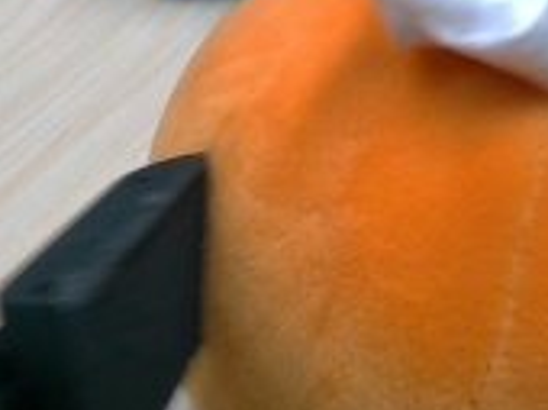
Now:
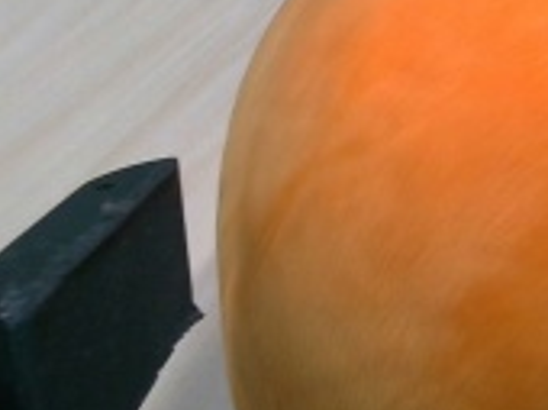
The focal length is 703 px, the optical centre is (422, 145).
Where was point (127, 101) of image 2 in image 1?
[7, 150]
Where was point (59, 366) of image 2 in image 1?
on the gripper
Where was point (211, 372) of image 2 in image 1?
out of view
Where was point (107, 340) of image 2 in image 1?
on the gripper
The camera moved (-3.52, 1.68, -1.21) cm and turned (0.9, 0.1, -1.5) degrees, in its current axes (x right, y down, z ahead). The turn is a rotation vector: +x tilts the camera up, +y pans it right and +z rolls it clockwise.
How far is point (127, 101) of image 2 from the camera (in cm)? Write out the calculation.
Match in image 1: (7, 150)
Lens distortion: small
With the camera's turn undone = (7, 150) rotated by (-0.9, -0.1, 1.5) degrees = (5, 150)
Disparity in x = 5 - 127 = -122 px
Pixels from centre = 5 - 422 = -417 px
Depth = (focal length · move right - pixels from centre · move ahead) / disparity = (703 · (-3.52) - (-417) · (-1.21)) / (-122) = (-2474.56 - 504.57) / (-122) = -2979.13 / (-122) = 24.4 cm
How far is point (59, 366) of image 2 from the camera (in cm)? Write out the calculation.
Match in image 1: it moves with the camera, so can't triangulate
Depth ≈ 6.7 cm
